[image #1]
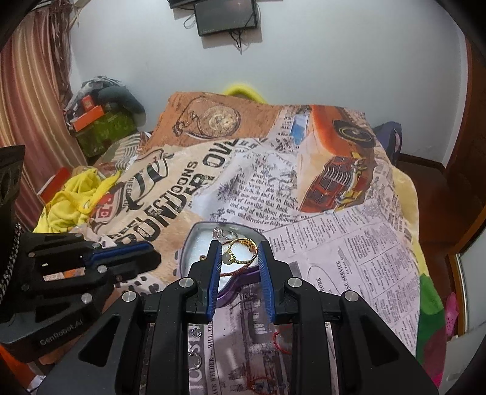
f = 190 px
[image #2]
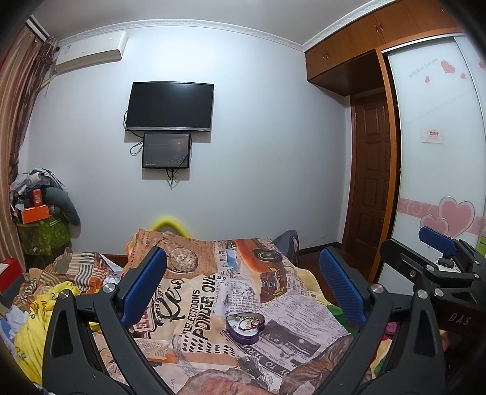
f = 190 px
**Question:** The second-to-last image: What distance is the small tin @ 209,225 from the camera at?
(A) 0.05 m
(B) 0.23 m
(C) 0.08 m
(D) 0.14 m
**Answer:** (B) 0.23 m

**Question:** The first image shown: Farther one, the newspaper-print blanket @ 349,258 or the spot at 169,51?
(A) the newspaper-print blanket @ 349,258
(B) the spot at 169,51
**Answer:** (B) the spot at 169,51

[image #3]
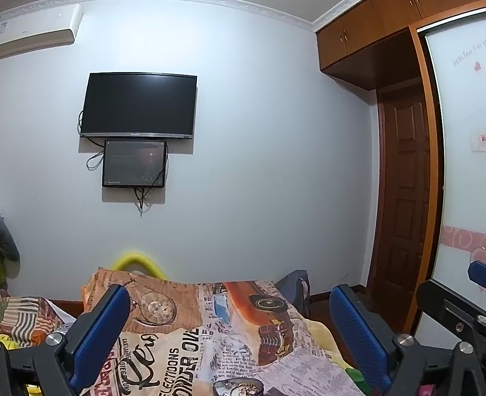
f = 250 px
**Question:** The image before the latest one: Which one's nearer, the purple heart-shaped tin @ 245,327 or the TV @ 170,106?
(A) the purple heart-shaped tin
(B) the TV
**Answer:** (A) the purple heart-shaped tin

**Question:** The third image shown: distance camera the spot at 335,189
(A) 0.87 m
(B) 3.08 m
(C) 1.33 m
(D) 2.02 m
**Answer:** (D) 2.02 m

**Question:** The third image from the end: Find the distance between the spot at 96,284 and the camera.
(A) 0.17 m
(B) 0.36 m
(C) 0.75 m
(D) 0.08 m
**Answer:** (D) 0.08 m

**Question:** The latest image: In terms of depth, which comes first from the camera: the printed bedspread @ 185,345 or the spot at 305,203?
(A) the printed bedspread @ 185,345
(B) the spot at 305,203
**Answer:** (A) the printed bedspread @ 185,345

